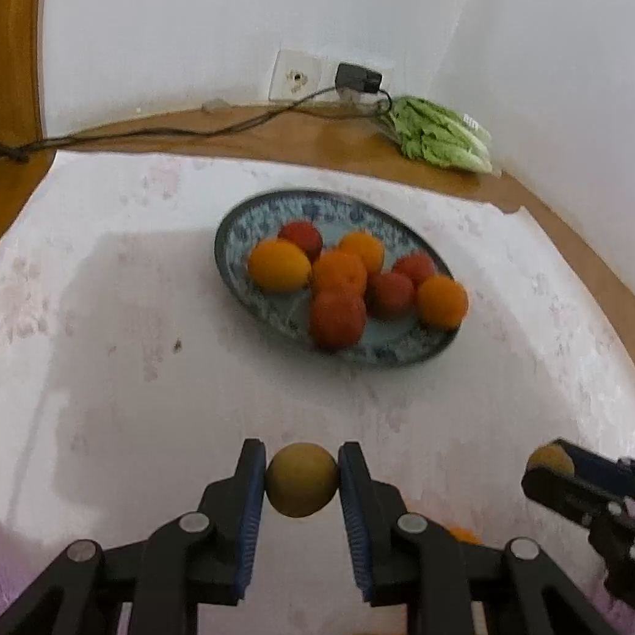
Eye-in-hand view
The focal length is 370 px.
Input: How far off is the brownish round fruit @ <338, 314> from whoever took this picture?
Output: It's 191mm away.
Input: How far off is the orange @ <443, 300> from whoever took this picture?
Output: It's 217mm away.
Input: How far off is the patterned plate from whoever took this picture?
Output: It's 229mm away.
Input: How wide is the brownish round fruit @ <338, 314>, so I know how far to open the claw?
Output: It's about 30mm across.
